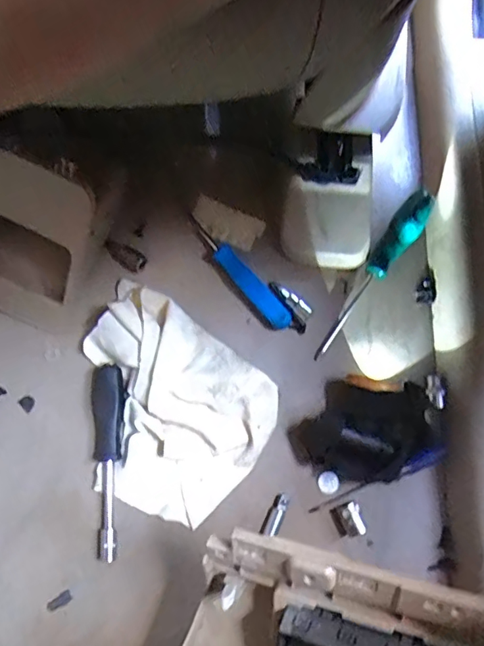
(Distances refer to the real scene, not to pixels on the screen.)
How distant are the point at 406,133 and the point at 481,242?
0.146 m

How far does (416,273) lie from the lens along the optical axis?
0.485 metres

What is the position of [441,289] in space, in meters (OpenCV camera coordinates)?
(0.190, -0.032, 0.474)

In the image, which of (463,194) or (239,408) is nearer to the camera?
(239,408)

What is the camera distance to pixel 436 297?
47.7 cm

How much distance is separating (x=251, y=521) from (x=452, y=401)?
0.671 ft

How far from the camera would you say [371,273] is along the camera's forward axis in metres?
0.477

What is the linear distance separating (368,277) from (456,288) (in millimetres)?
80

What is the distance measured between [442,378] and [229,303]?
8.20 inches

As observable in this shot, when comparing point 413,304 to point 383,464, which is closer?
point 383,464

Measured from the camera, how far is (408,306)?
0.479 meters

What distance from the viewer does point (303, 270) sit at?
1.607 feet

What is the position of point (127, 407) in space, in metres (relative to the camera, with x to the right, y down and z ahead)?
(-0.102, 0.076, 0.446)

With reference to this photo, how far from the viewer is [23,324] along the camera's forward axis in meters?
0.466

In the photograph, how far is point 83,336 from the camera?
0.468 metres

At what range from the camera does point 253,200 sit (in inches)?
24.66

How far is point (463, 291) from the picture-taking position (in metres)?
0.455

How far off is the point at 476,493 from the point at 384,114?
12.83 inches

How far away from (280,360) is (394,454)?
0.129 metres

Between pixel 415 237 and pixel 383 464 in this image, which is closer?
pixel 383 464

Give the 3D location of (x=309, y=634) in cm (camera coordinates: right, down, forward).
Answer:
(3.8, 17.8, 28.5)
